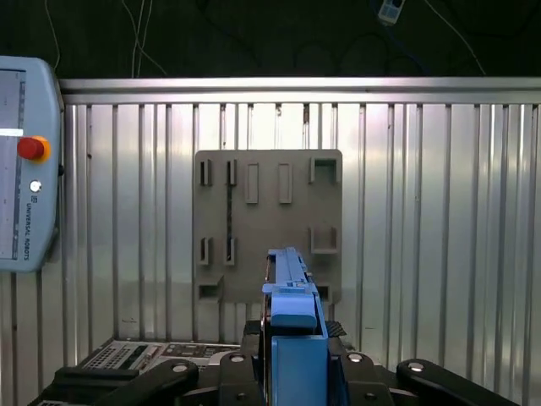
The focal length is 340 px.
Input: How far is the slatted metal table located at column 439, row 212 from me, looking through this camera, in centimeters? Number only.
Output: 47.1
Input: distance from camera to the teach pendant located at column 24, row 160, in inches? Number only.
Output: 17.8
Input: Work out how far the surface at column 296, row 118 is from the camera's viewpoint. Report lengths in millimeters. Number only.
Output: 478
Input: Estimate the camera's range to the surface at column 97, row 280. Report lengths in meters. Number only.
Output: 0.497
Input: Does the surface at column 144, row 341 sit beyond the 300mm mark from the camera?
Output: yes
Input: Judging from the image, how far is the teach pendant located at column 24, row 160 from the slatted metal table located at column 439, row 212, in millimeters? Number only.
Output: 579
